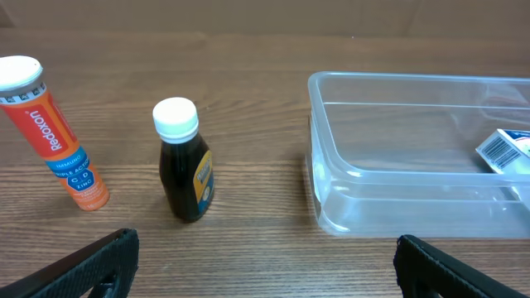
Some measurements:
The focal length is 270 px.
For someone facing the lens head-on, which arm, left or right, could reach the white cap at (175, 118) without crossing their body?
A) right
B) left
A) right
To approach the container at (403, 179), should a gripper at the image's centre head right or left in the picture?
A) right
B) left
A) right
